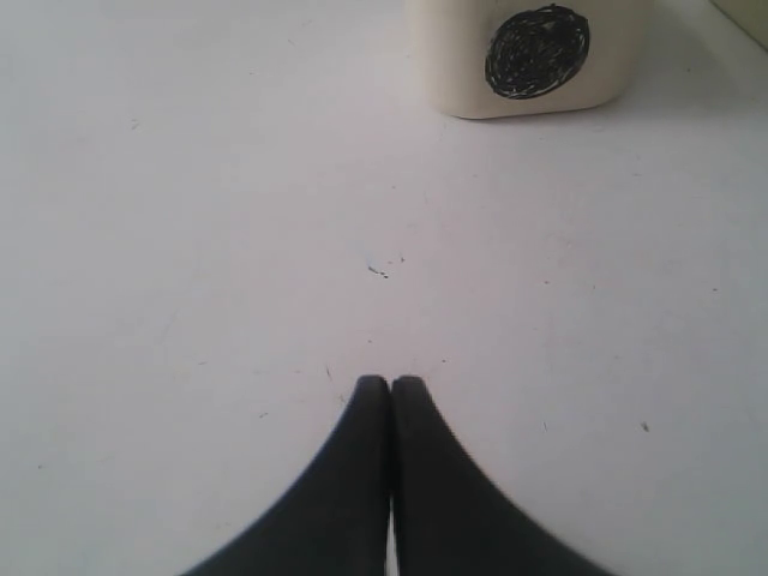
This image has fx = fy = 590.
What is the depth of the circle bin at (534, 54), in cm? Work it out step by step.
True span ~ 14.4 cm
Opposite edges: (418, 59), (635, 59)
Span in the image = 635 - 418 = 217 px
Depth = focal length * true span / span in the image = 590 * 14.4 / 217 = 39.2 cm
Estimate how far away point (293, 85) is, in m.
0.480
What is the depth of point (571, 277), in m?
0.309
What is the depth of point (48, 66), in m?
0.526
